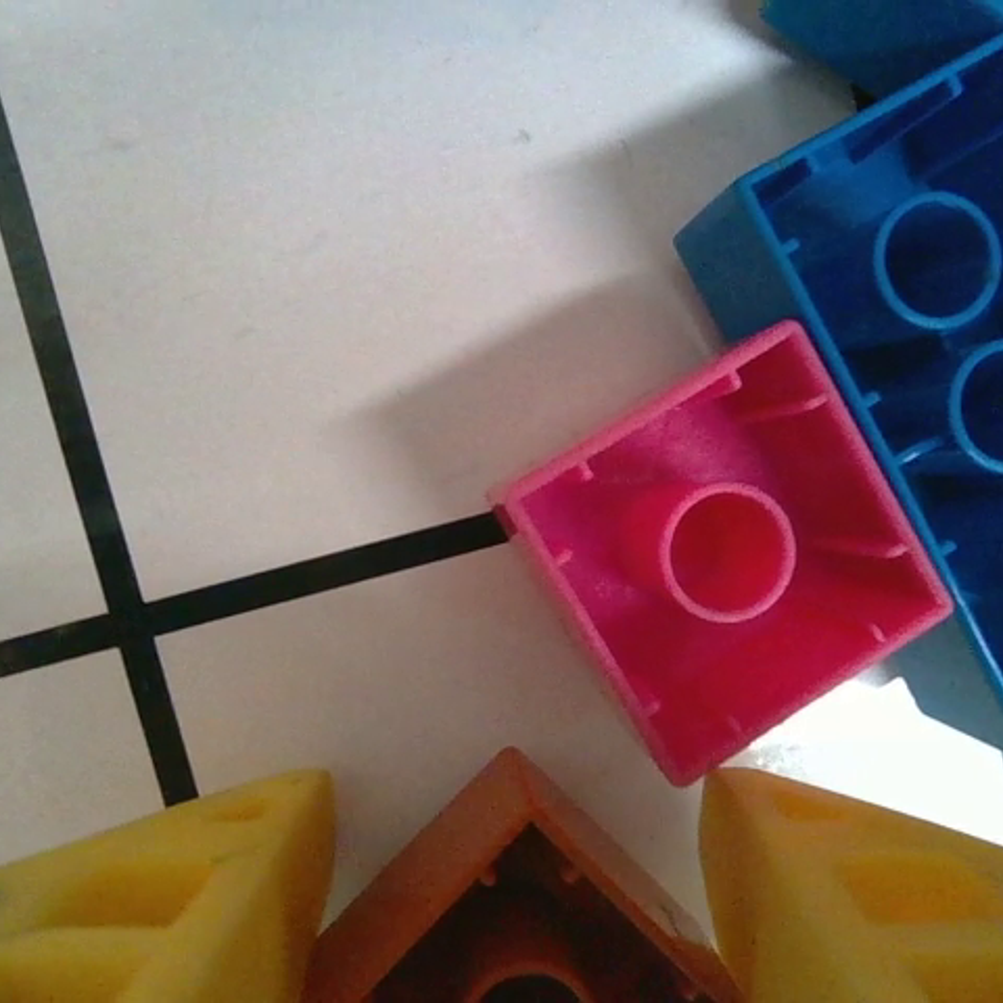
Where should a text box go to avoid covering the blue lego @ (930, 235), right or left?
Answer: Left.
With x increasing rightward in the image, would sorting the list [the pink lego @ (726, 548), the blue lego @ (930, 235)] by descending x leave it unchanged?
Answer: No.
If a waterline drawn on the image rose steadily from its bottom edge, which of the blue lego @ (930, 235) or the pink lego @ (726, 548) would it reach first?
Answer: The pink lego.
